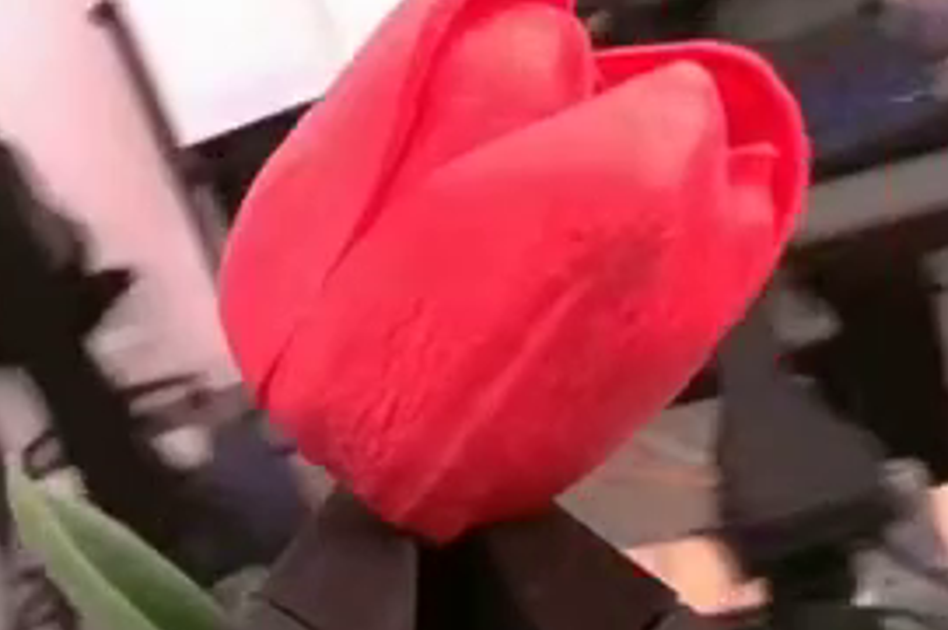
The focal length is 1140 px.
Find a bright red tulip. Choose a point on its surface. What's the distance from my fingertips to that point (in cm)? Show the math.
Where the fingertips would meet: pixel (457, 506), depth ≈ 10.9 cm
Bright red tulip: pixel (519, 225), depth ≈ 8.6 cm
Forward = object depth - fingertip depth = 8.6 - 10.9 = -2.3 cm
Right of the fingertips ≈ 0.3 cm
Down from the fingertips ≈ -2.5 cm
Straight-line distance = √(forward² + right² + down²) = √((-2.3)² + 0.3² + (-2.5)²) = 3.4 cm
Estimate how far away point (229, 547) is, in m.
0.677
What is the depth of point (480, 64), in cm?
9.3
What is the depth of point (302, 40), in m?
3.251
